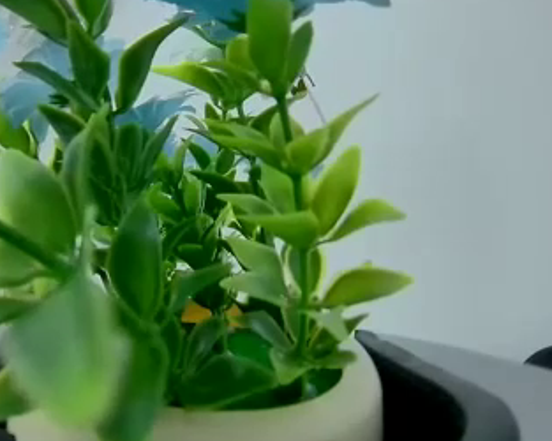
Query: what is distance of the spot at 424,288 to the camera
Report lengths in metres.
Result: About 0.444 m.
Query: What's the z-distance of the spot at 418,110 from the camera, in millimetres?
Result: Maybe 454 mm.
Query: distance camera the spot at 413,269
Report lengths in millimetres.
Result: I'd say 454 mm.
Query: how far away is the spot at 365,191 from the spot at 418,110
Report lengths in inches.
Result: They're about 6.9 in apart.
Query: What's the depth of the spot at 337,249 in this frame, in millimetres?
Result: Around 512 mm.
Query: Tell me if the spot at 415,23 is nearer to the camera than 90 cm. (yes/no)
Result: Yes
